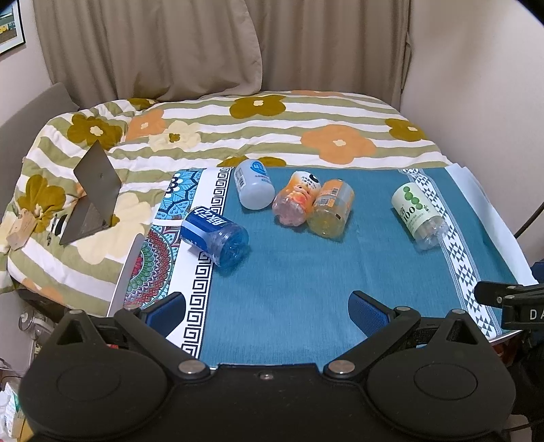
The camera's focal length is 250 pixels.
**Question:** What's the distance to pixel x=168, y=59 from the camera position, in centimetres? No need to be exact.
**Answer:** 113 cm

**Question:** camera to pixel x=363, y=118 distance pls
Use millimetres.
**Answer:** 1039 mm

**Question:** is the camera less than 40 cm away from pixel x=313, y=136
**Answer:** no

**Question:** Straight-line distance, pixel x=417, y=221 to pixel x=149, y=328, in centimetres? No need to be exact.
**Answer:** 41 cm

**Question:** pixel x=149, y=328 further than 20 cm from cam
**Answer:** no

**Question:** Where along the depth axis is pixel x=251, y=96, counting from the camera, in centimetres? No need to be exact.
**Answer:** 118 cm

